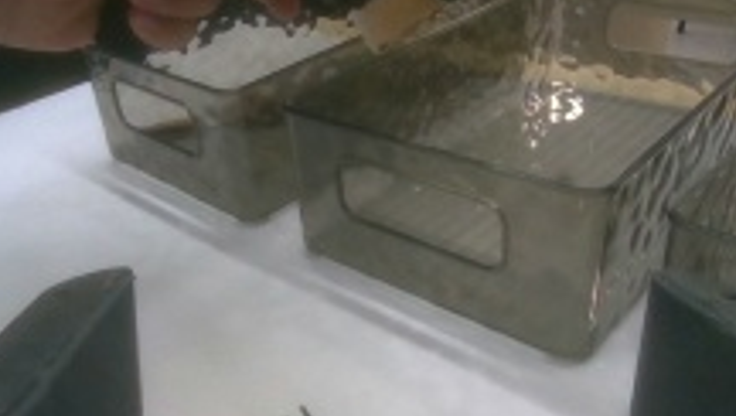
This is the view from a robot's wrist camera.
- the surface at (x=703, y=124)/the surface at (x=148, y=213) farther from lens: surface at (x=148, y=213)
- lens-to-surface at (x=359, y=131) distance (inches): 12.0
- direct distance the surface at (x=403, y=247)–the surface at (x=703, y=124) (inches): 5.1
- the surface at (x=403, y=247) camera distance (inches): 12.5
- the surface at (x=362, y=179) depth value (inches): 15.6
- viewer distance to the surface at (x=199, y=144) (inches): 15.3
